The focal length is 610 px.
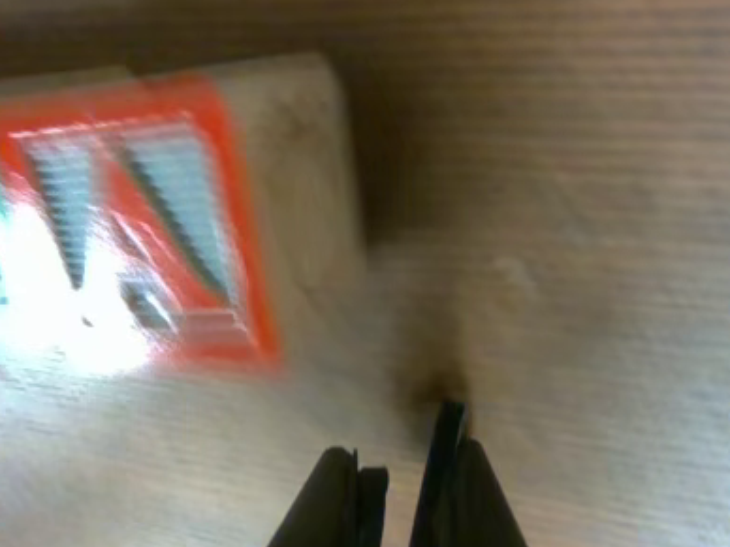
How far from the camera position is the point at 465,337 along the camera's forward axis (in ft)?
0.304

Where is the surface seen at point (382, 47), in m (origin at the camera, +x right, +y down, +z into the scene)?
(0.002, -0.030, 0.080)

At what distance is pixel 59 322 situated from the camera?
2.90 inches

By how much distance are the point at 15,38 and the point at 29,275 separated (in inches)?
1.85

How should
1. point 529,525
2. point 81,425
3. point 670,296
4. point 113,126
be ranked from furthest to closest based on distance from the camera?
1. point 81,425
2. point 529,525
3. point 670,296
4. point 113,126

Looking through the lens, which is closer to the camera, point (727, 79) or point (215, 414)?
point (727, 79)

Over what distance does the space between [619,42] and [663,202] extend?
0.021 meters

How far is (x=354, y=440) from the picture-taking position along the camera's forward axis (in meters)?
0.107

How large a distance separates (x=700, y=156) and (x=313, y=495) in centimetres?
6.2

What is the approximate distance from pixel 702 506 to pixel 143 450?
10.0 cm

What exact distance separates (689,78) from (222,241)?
0.187 feet

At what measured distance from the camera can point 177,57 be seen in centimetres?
8.9

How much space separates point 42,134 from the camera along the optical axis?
0.209ft

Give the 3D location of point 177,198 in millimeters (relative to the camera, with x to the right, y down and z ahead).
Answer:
(-19, -8, 62)

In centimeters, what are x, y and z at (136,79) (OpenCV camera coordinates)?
(-3.5, -3.0, 9.2)

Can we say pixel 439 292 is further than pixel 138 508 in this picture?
No

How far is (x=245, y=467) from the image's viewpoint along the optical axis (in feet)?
0.383

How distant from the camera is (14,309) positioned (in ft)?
0.246

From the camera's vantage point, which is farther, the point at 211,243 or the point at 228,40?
the point at 228,40

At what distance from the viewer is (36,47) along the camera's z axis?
0.095 m

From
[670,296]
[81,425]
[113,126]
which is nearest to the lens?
[113,126]

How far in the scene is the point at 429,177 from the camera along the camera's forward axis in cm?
8.5
